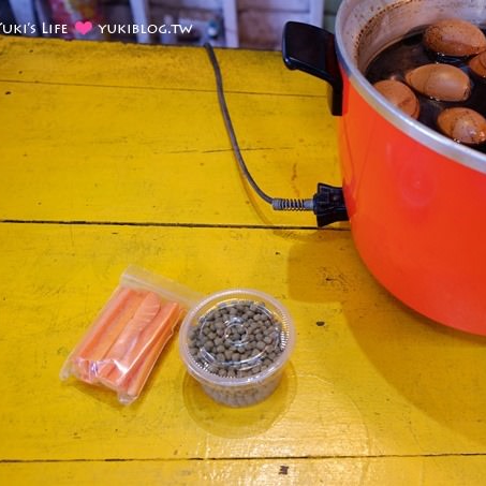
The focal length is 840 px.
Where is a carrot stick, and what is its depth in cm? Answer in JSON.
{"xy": [150, 355], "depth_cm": 61.0}
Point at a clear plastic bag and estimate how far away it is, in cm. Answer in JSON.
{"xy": [130, 334], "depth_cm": 61.0}
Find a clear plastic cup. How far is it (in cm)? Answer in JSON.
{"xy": [237, 344], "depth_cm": 59.4}
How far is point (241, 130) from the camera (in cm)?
78.6
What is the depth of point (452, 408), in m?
0.610
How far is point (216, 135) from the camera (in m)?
0.779
